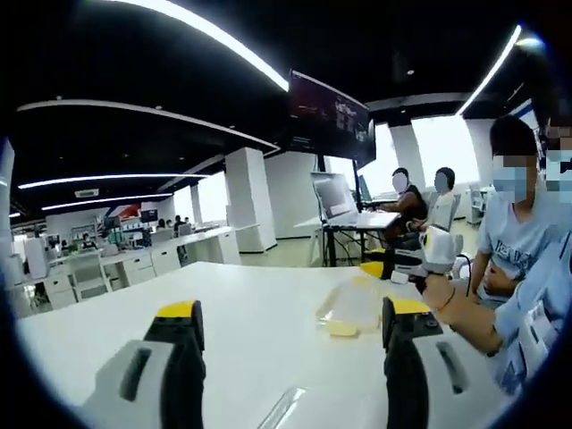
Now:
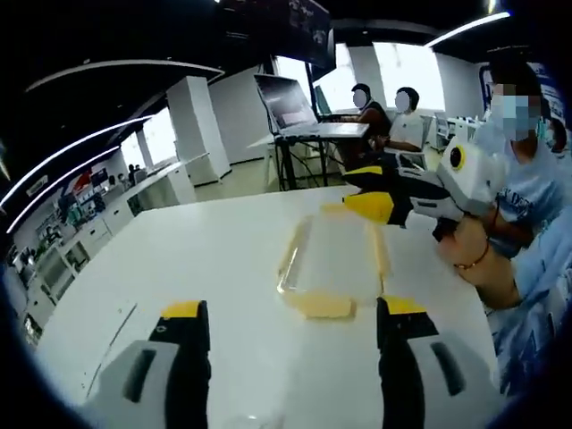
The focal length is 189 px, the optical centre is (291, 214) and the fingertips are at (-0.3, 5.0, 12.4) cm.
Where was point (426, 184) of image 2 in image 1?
[409, 257]
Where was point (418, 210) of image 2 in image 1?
[397, 270]
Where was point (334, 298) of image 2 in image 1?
[347, 324]
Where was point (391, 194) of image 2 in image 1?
[384, 262]
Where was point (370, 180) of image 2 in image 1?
[377, 256]
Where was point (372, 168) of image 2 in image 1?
[380, 249]
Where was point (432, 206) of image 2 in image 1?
[407, 268]
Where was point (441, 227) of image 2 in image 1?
[417, 283]
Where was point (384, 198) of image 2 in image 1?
[379, 265]
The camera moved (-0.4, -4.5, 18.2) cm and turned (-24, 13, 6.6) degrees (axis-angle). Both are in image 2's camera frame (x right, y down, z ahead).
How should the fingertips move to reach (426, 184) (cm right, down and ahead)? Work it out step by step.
Match in image 1: (409, 257)
Lens distortion: significant, but it mostly cancels in the depth
Without the rotation = (409, 257) rotated by (24, -13, -6.6) degrees = (356, 166)
Disparity in x = 356 − 426 = -70 px
Pixels from centre = 356 − 291 = 65 px
Depth = (focal length × move right − pixels from centre × move ahead) / disparity = (189 × (-0.4) − 65 × 18.2) / (-70) = (-75.6 − 1183) / (-70) = -1258.6 / (-70) = 18.0 cm
Right of the camera ≈ 16.1 cm
Down from the camera ≈ -3.5 cm
From the fingertips = (right, down, depth) − fingertips = (16.1, -3.5, 18.0) − (-0.3, 5.0, 12.4) = (16.4, -8.5, 5.6) cm
Would the fingertips close on that exact spot? no
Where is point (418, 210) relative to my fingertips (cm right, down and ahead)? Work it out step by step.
Match in image 1: (397, 270)
Lens distortion: significant, but it mostly cancels in the depth
Without the rotation = (397, 270) rotated by (24, -13, -6.6) degrees = (345, 179)
Disparity in x = 345 − 418 = -73 px
Pixels from centre = 345 − 291 = 54 px
Depth = (focal length × move right − pixels from centre × move ahead) / disparity = (189 × (-0.4) − 54 × 18.2) / (-73) = (-75.6 − 982.8) / (-73) = -1058.4 / (-73) = 14.5 cm
Right of the camera ≈ 11.7 cm
Down from the camera ≈ -0.3 cm
From the fingertips = (right, down, depth) − fingertips = (11.7, -0.3, 14.5) − (-0.3, 5.0, 12.4) = (12.0, -5.3, 2.1) cm
Would the fingertips close on that exact spot? no
